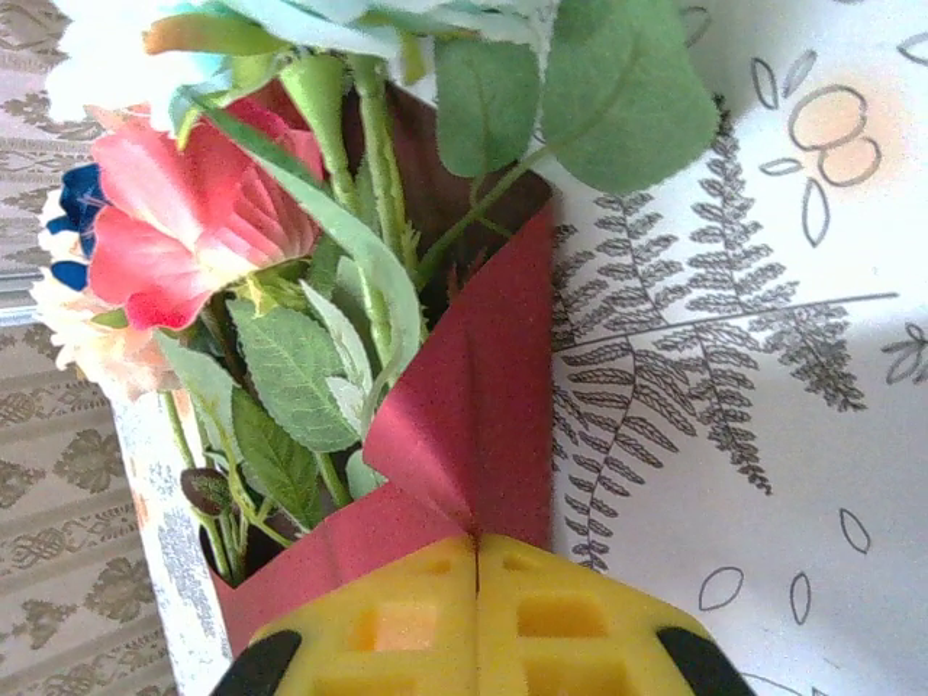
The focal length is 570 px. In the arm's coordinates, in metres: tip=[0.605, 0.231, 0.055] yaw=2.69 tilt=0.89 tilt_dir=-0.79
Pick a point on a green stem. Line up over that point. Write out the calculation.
Green stem: pixel (466, 224)
Where the gripper would land: (599, 501)
Error right in the picture ≈ -0.026 m
Error up in the picture ≈ 0.056 m
Picture right, in the arm's axes = (cos(yaw), sin(yaw)) = (cos(2.69), sin(2.69)) = (-0.900, 0.436)
Picture up, in the arm's axes = (-sin(yaw), cos(yaw)) = (-0.436, -0.900)
Move = error right × picture right + error up × picture up = -0.026 × (-0.900, 0.436) + 0.056 × (-0.436, -0.900) = (-0.001, -0.062) m
New position = tip + move = (0.605, 0.231) + (-0.001, -0.062) = (0.604, 0.169) m
Length of the move = √((-0.001)² + (-0.062)²) = 0.062 m
Lined up before moving (within 0.02 m)? 0.062 ≥ 0.02, so no
